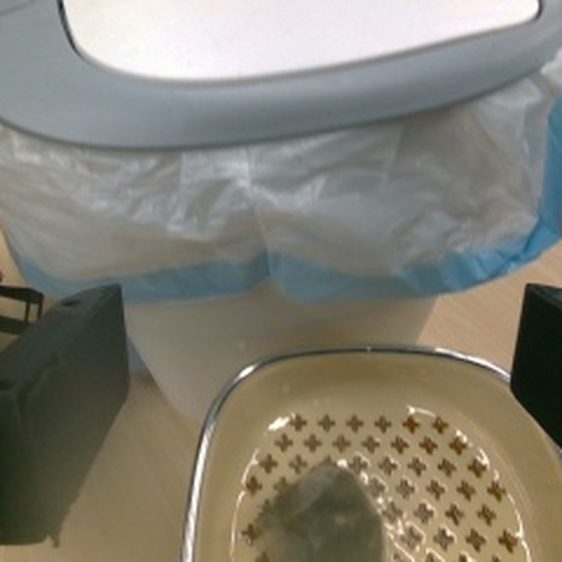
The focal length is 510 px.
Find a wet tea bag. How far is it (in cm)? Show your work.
Location: (319, 521)
Opposite edges: (263, 512), (375, 512)
Span in the image = 375 - 263 = 112 px
Actual span ≈ 4.4 cm
Depth = focal length * actual span / span in the image = 510 * 4.4 / 112 = 20.0 cm
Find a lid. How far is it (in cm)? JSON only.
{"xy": [99, 73], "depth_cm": 13.7}
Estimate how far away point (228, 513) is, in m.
0.206
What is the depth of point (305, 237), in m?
0.151
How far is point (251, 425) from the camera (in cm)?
22.3
